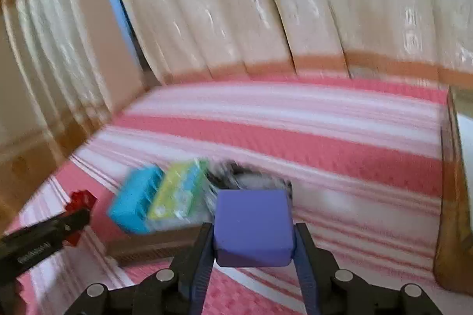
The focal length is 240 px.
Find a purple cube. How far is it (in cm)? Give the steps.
Position in the image: (252, 220)
Opposite edges: (214, 228), (293, 227)
Apparent size = √((293 - 214)² + (228 - 227)²) = 79 px
Real size ≈ 3.8 cm
Distance = focal length × real size / apparent size = 240 × 3.8 / 79 = 11.5 cm
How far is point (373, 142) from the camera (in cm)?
22.3
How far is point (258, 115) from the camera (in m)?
0.32
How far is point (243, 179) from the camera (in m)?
0.18
